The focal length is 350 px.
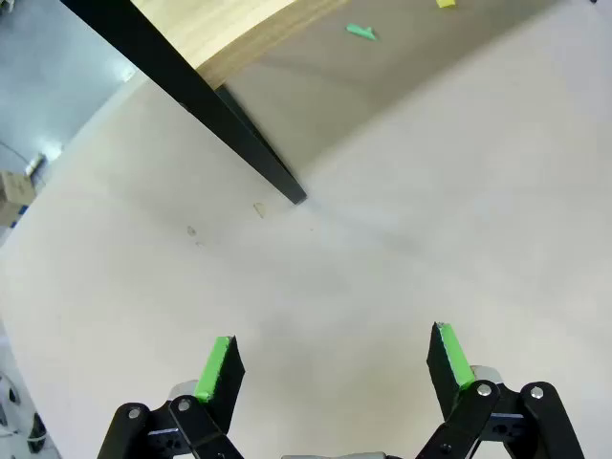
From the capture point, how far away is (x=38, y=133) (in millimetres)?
1214

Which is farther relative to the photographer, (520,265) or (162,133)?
(162,133)

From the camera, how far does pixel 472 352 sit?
0.217 meters

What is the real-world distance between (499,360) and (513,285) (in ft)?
0.183

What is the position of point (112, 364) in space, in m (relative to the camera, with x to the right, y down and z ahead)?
(-0.182, 0.122, 0.274)

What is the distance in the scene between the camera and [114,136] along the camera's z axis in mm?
308

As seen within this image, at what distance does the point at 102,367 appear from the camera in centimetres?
27.5

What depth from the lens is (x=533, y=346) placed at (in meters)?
0.207

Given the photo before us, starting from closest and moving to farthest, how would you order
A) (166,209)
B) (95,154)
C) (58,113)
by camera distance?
(166,209)
(95,154)
(58,113)

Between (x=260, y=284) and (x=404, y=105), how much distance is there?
0.177 m

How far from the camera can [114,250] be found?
28.8 centimetres

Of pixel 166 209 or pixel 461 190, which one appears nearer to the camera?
pixel 461 190

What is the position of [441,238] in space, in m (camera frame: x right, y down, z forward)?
(0.096, 0.003, 0.233)

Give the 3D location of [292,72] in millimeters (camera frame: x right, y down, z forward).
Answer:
(-12, -139, 275)

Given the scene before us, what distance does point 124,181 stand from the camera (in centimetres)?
29.5

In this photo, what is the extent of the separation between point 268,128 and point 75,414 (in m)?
0.355

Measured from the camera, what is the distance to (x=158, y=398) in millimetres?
260

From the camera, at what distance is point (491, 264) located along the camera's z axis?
22.3 cm

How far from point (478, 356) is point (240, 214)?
20.8 centimetres

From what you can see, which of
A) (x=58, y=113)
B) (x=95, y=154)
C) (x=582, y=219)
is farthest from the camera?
(x=58, y=113)

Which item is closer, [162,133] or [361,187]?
[361,187]

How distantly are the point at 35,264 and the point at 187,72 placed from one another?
14.15 inches

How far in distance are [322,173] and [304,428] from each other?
194 millimetres
